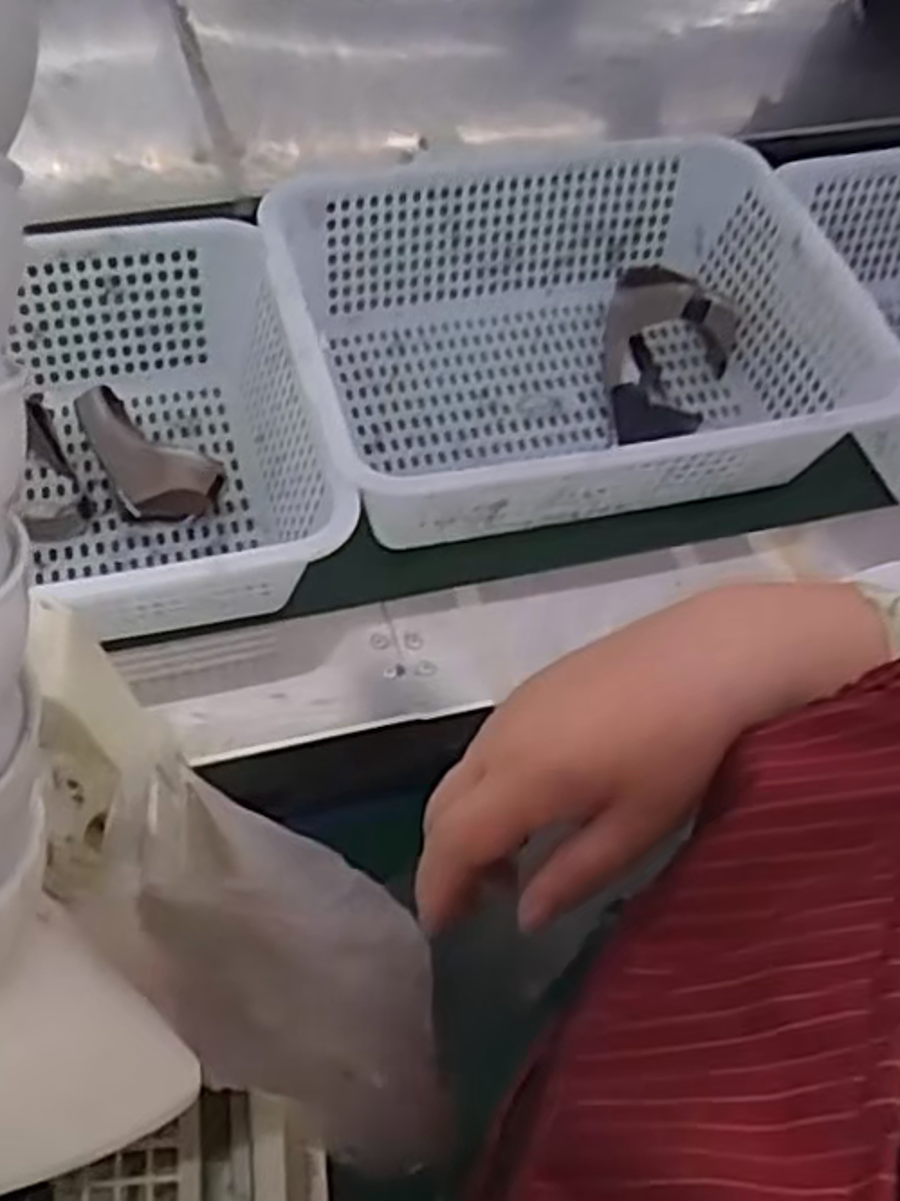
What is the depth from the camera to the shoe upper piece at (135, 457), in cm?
73.9
